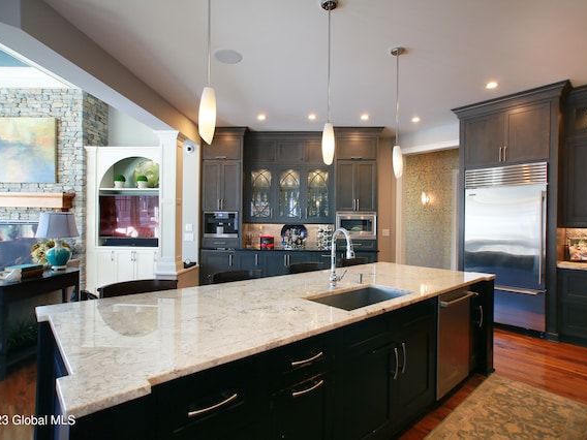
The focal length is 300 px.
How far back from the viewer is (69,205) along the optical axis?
211 inches

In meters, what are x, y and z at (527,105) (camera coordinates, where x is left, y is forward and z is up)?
(-2.74, 3.40, 1.33)

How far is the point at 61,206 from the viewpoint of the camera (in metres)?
5.22

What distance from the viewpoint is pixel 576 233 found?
3510mm

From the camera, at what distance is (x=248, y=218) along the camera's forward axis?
17.1ft

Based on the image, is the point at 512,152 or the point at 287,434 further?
the point at 512,152

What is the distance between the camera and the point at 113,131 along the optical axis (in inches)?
237

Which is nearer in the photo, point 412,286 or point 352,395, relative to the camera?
point 352,395

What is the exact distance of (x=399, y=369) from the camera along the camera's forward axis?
5.71 feet

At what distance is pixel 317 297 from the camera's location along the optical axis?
1.85m

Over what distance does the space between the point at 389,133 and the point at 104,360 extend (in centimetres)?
516

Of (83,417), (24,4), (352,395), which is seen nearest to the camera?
(83,417)

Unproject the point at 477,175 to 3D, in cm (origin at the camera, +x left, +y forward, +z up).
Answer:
(-240, 381, 58)

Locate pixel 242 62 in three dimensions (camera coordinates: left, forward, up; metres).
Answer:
(0.49, 2.90, 1.53)

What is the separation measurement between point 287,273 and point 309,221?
2.42 meters

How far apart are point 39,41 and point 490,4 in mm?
3053

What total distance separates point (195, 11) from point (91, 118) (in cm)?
454

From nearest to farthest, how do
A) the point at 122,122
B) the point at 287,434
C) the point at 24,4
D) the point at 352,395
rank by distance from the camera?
the point at 287,434, the point at 352,395, the point at 24,4, the point at 122,122

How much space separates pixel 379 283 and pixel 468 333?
90 centimetres

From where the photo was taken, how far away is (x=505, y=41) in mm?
2429

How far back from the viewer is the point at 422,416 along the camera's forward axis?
2.04 meters

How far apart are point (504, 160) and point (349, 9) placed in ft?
9.02

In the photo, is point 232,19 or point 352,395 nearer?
point 352,395
